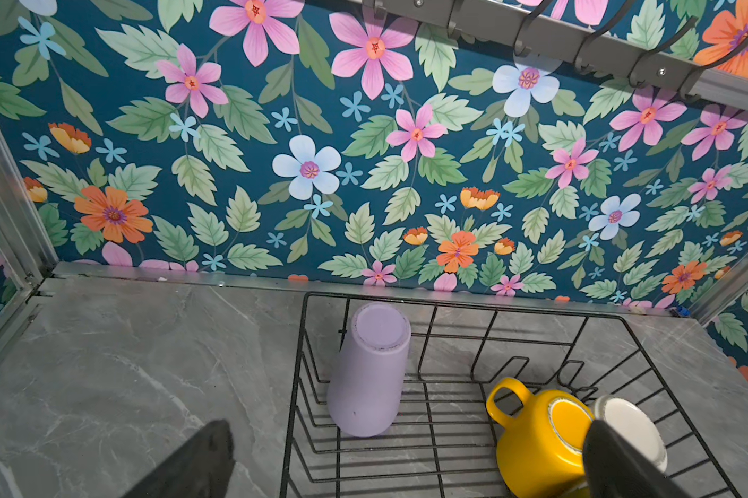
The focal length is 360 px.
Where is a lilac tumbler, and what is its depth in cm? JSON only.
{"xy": [367, 378], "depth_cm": 34.6}
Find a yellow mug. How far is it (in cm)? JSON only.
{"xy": [541, 443], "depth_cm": 34.2}
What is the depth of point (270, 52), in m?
0.386
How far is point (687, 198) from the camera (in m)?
0.596
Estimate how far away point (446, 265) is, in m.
0.619
